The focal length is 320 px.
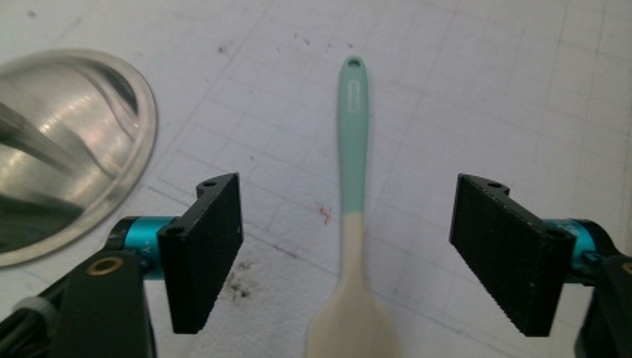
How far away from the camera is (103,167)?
7.36 inches

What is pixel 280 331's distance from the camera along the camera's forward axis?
0.149 meters

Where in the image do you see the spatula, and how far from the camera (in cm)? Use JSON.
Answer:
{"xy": [352, 149], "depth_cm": 18.7}

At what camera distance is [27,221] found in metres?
0.166

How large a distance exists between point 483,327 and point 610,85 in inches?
7.00

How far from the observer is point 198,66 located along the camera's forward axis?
8.54 inches

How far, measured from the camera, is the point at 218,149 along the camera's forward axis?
7.53 inches

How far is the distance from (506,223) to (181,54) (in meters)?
0.222

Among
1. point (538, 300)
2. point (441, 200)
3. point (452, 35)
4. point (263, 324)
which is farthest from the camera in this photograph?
point (452, 35)

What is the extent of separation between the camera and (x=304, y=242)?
167mm

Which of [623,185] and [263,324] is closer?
[263,324]

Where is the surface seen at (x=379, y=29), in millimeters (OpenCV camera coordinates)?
(46, -106, 228)

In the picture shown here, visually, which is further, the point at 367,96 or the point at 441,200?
the point at 367,96

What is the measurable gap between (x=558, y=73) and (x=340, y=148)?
0.506 ft

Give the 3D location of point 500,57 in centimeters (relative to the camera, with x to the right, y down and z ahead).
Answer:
(12.5, -8.1, 21.6)

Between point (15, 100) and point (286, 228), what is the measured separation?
19.0 cm

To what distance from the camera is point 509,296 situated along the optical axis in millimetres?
76

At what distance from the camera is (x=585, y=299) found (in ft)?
0.490
